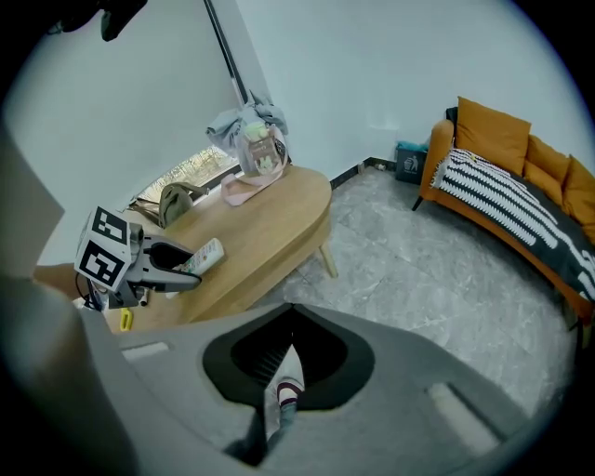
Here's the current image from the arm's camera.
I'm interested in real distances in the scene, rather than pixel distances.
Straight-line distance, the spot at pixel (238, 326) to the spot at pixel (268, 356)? 3.2 cm
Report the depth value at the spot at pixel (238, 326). 6.9 cm
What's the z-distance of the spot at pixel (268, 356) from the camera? 7.5 cm
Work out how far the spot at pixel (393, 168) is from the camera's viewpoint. 112.1 cm
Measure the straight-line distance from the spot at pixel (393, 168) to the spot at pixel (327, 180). 126.5 cm
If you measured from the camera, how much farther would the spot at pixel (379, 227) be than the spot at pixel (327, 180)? 40.0 cm
